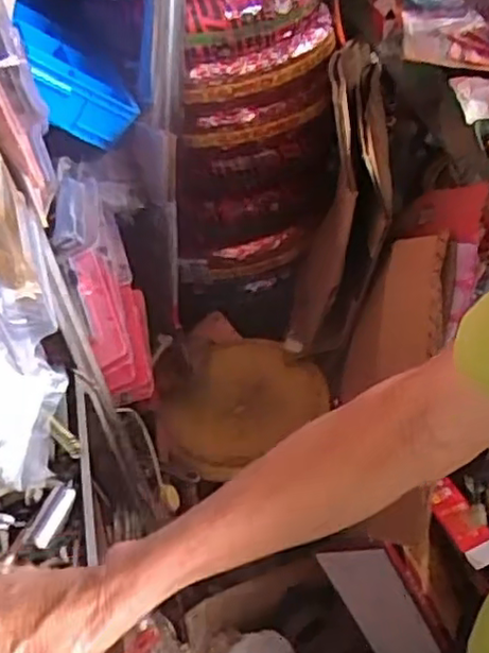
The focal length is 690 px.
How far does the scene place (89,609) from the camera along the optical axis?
0.391m

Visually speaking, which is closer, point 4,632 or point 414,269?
point 4,632

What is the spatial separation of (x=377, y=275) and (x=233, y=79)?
447 mm

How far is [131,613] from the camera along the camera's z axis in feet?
1.281

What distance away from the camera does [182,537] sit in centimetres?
39.7

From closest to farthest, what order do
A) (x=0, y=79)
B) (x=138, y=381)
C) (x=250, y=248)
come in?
(x=0, y=79), (x=138, y=381), (x=250, y=248)

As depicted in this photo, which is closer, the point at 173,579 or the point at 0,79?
the point at 0,79

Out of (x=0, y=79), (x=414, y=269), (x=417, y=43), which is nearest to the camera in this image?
(x=0, y=79)

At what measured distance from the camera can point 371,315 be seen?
1133 millimetres

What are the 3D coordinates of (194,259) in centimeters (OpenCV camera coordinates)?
(-9.8, -13.9, 146.3)

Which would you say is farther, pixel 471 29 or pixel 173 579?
pixel 471 29

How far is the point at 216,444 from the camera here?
43.89 inches

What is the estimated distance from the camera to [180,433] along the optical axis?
111.3cm

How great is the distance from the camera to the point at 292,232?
4.766 ft

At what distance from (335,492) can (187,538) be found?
0.286ft

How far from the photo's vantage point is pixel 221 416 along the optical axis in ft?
3.751

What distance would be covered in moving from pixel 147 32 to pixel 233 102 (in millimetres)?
184

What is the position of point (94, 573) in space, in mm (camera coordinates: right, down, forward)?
(-82, 138, 407)

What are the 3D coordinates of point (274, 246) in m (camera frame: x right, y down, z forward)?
(0.066, -0.167, 1.451)

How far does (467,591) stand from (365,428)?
82.5 centimetres

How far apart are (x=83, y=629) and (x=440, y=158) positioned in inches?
47.51

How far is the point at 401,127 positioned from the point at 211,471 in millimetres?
787

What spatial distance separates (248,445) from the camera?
112.2cm
